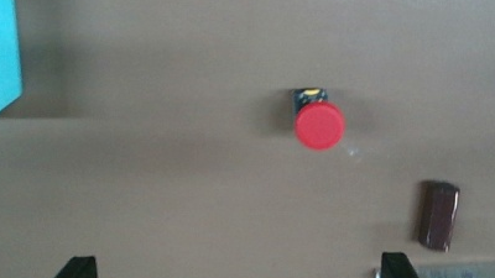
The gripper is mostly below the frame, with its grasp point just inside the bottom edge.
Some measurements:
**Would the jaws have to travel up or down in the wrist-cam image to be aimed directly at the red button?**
up

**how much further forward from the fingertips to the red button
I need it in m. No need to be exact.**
0.21

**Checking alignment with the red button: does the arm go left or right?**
right

